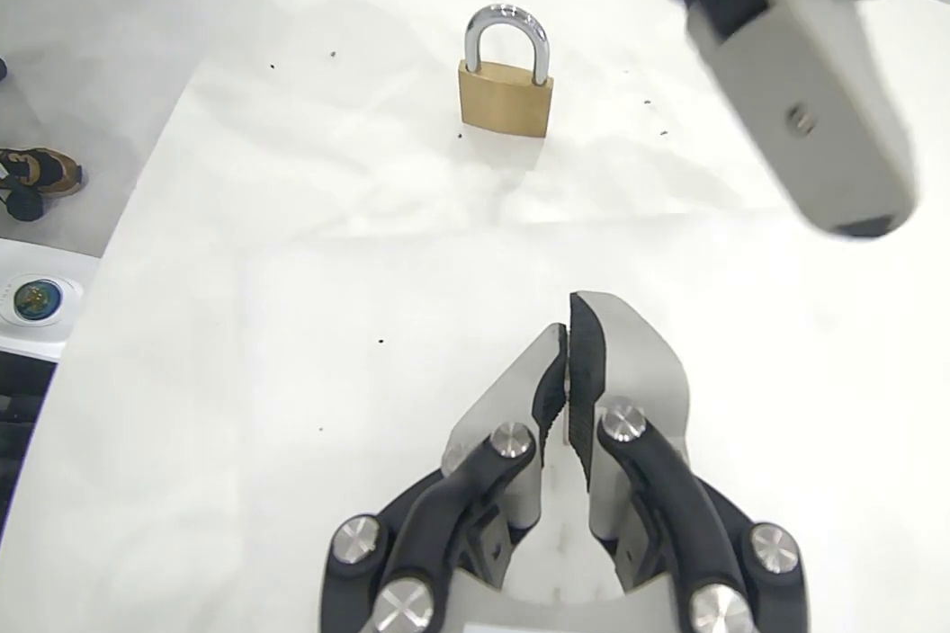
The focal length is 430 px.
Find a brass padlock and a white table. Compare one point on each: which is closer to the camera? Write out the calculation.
Brass padlock: pixel (506, 96), depth ≈ 20.9 cm
White table: pixel (235, 336), depth ≈ 17.0 cm
Compare the depths: 17.0 < 20.9
Answer: white table
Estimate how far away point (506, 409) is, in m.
0.093
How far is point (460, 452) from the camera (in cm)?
8.4
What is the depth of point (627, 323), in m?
0.104
